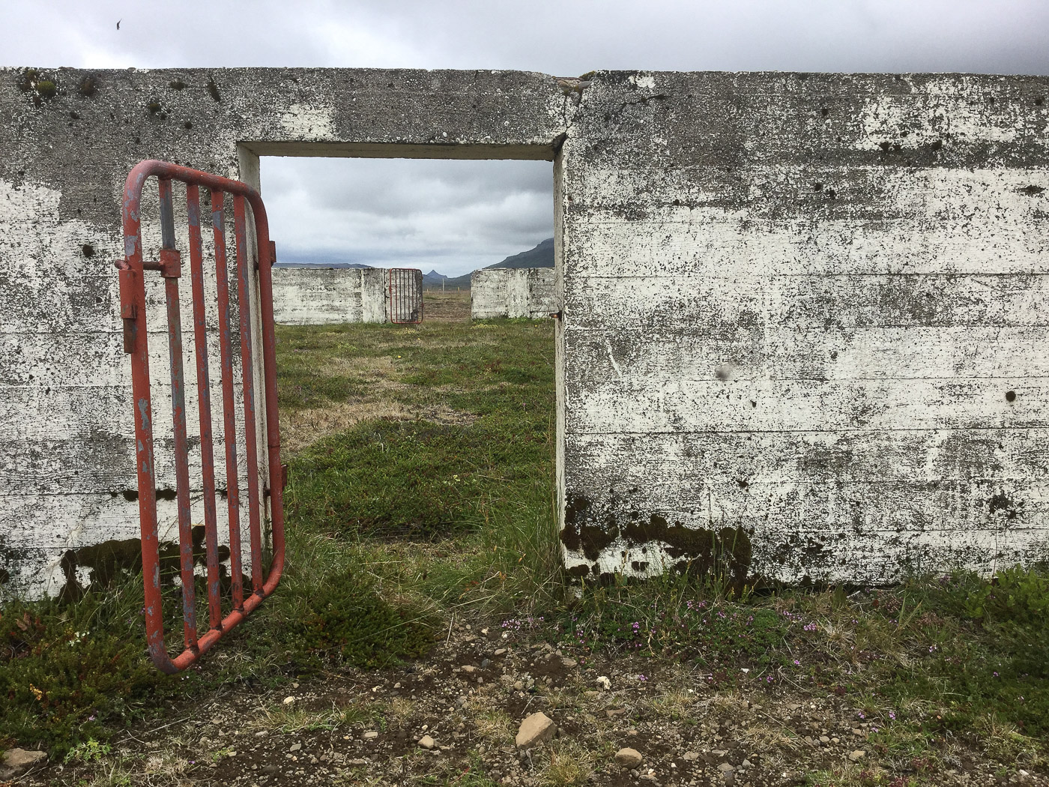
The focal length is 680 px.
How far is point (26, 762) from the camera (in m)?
2.48
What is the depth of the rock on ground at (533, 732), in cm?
264.5
